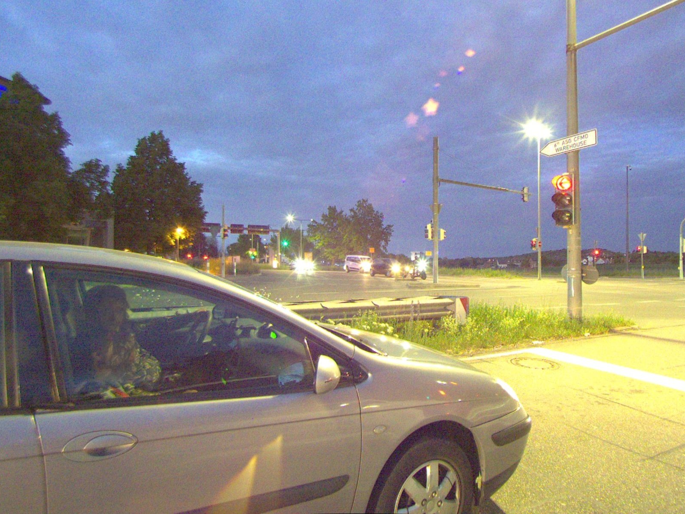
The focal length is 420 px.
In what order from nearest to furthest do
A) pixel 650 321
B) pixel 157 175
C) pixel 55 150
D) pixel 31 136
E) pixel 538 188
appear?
1. pixel 650 321
2. pixel 31 136
3. pixel 55 150
4. pixel 538 188
5. pixel 157 175

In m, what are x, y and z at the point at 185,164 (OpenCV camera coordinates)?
(-15.71, -8.99, 43.41)

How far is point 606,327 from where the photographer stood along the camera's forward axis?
892 centimetres

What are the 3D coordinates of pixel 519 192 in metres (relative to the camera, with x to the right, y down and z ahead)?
(11.65, -4.06, 27.17)

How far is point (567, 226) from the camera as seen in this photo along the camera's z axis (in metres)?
9.31

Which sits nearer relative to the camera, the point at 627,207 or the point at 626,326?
the point at 626,326

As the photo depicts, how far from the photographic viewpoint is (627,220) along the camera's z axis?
48.1 m

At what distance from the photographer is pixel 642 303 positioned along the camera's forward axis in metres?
15.1

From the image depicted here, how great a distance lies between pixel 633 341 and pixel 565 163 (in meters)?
4.12

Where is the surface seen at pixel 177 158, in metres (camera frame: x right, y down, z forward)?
(-15.90, -9.11, 41.61)

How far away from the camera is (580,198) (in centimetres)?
957

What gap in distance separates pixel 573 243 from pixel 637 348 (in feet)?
9.68

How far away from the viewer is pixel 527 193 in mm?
27553

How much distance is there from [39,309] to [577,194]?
1012cm

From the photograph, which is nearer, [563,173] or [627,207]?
[563,173]

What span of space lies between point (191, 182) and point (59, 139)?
16211 millimetres

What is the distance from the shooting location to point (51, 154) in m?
28.0

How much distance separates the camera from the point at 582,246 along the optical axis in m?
9.28

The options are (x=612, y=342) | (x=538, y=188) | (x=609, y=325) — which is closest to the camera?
(x=612, y=342)

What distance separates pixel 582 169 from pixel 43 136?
29.9 m

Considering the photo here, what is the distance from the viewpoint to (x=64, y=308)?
2.19m

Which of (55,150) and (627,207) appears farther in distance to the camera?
(627,207)

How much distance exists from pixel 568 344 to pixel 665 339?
228 cm
